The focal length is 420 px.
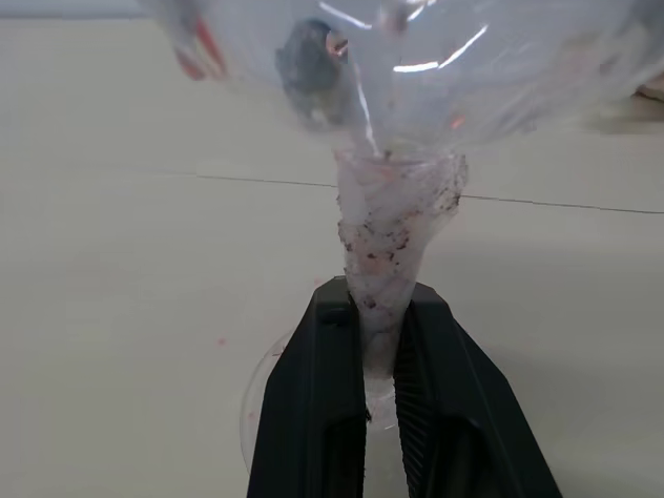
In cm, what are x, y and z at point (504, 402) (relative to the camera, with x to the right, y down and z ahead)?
(2.6, 2.3, 6.3)

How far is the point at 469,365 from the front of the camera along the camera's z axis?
0.066 m

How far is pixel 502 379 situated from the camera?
0.065 m

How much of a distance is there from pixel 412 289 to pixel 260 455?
0.036 meters

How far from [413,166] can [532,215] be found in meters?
0.157

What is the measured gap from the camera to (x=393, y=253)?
66mm

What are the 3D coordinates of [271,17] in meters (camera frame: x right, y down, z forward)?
(-0.010, -0.040, 0.070)

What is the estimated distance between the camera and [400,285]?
0.070 m

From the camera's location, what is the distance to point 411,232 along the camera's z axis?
0.211 ft

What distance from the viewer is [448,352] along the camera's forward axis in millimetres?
67

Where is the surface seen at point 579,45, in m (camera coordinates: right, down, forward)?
(0.039, -0.032, 0.066)

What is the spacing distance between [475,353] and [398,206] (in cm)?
2.8

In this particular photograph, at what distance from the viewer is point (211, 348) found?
0.512 feet

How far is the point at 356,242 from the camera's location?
0.066 metres

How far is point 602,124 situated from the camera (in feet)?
0.833
